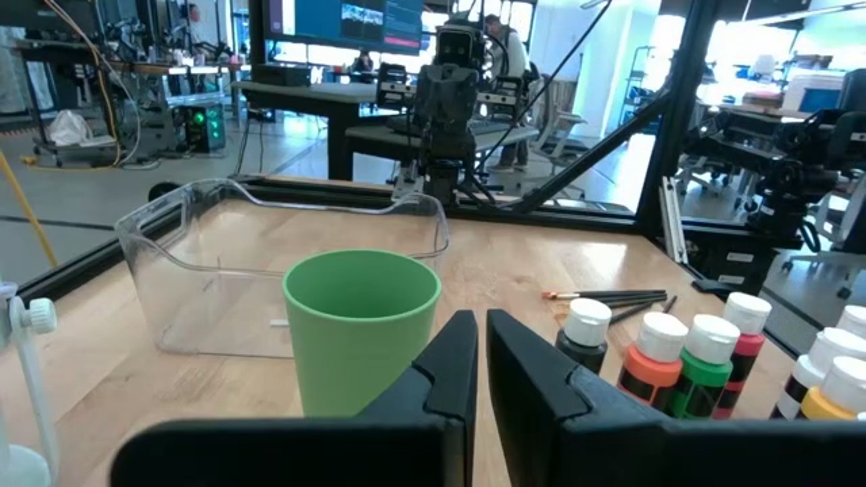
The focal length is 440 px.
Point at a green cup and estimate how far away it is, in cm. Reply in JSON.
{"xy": [361, 292], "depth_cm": 27.6}
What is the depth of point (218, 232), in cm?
60.7
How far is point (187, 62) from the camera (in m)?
4.145
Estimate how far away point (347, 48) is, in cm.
130.0
